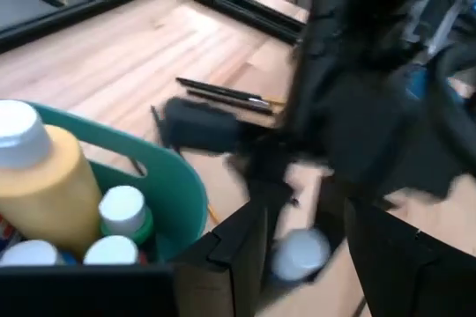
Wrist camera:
**Could you tell me the side and height adjustment to line the gripper up with the white cap at column 23, row 137?
1) 13.3 cm right, 2.0 cm up
2) 13.3 cm left, 2.0 cm up**
2) 13.3 cm left, 2.0 cm up

**How far must the arm move sideways so the gripper is aligned with the teal bin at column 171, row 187?
1) 9.4 cm right
2) 9.4 cm left**
2) 9.4 cm left

**How far forward is the white cap at column 23, row 137, measured from the fingertips along where the gripper points?
1) 27.9 cm
2) 3.3 cm
3) 13.7 cm
4) 6.7 cm**
2) 3.3 cm

